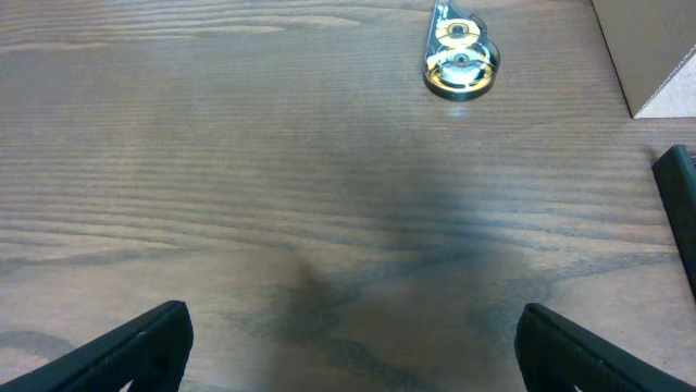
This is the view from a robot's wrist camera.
Tell me which of the spot at pixel (601,352) and the spot at pixel (300,98) is more distant from the lens.
Answer: the spot at pixel (300,98)
Tell me the distance between the camera and the spot at pixel (163,286). Round it. Spell it out.
Answer: nineteen centimetres
Depth to the spot at pixel (44,147), please. Round it. Spell it out.
Answer: twenty-five centimetres
